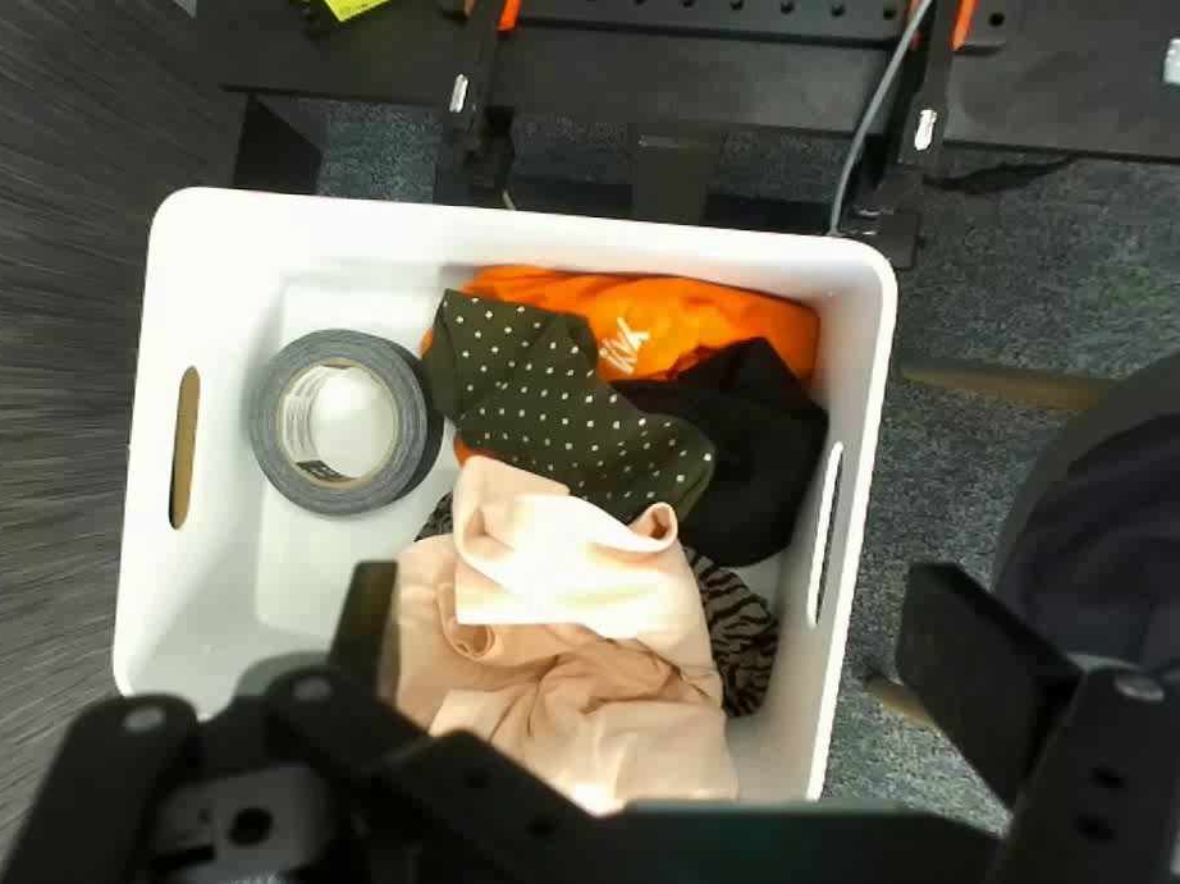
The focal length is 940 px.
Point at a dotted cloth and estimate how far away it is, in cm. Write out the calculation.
Pixel: (521, 394)
Endpoints: (433, 337), (711, 472)
Size in pixels = sqrt((711 - 433)**2 + (472 - 337)**2) = 309 px
Actual size ~ 19.0 cm
Distance from the camera = focal length * actual size / size in pixels = 940 * 19.0 / 309 = 57.8 cm
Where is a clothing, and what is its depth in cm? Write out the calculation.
Pixel: (737, 394)
Endpoints: (703, 363), (786, 544)
Size in pixels = sqrt((786 - 703)**2 + (544 - 363)**2) = 199 px
Actual size ~ 12.1 cm
Distance from the camera = focal length * actual size / size in pixels = 940 * 12.1 / 199 = 57.2 cm
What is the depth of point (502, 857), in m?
0.080
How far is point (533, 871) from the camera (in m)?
0.078
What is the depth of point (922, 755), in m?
1.235
